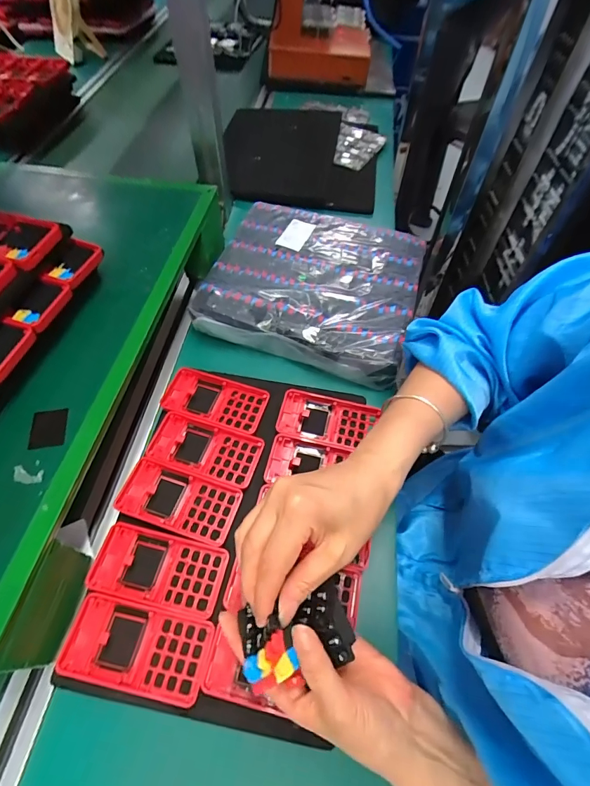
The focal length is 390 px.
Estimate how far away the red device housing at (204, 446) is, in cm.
44.5
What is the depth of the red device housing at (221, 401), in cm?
48.2
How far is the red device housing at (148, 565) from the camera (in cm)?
37.5
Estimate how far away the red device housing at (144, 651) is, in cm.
34.4
